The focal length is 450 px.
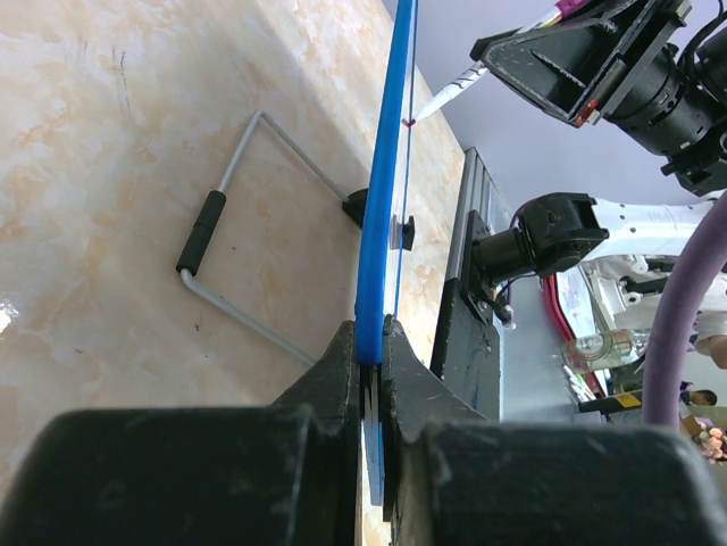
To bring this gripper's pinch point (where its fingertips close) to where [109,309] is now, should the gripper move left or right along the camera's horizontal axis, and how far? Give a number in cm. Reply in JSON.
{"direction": "left", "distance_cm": 10.9}

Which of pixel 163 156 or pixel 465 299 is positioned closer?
pixel 163 156

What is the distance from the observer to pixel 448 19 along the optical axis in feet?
2.29

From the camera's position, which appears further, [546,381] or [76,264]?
[546,381]

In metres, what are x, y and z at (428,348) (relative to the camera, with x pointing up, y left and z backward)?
(-0.070, -0.056, -0.416)

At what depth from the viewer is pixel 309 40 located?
41.4 cm

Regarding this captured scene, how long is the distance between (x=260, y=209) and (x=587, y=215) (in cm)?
40.0

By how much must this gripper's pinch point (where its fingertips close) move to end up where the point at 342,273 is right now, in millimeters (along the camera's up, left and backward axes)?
(19, 21, -185)

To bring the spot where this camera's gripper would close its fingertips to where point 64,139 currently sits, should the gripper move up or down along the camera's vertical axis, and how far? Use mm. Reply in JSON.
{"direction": "up", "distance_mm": 77}

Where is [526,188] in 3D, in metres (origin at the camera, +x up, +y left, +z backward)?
(0.169, -0.311, -0.876)

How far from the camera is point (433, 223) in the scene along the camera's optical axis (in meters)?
0.53

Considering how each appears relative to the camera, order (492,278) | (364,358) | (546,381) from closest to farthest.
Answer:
(364,358), (492,278), (546,381)

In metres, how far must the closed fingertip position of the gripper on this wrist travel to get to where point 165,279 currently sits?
0.12

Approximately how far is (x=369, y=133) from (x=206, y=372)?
0.33 meters

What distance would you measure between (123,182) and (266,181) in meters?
0.10

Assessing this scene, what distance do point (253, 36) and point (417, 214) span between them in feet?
0.80

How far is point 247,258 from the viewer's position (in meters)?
0.26

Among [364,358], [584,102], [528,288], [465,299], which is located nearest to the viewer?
[364,358]

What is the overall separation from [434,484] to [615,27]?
36.0cm

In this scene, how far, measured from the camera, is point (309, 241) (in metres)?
0.31

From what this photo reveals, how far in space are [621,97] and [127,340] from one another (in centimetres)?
34.5

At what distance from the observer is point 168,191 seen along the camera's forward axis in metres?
0.23

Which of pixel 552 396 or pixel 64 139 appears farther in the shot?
pixel 552 396

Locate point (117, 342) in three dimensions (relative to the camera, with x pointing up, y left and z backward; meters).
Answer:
(-0.028, 0.103, -0.181)

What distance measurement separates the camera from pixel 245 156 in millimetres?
286

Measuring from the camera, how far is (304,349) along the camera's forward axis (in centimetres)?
27.4

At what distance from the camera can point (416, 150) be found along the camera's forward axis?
566 mm
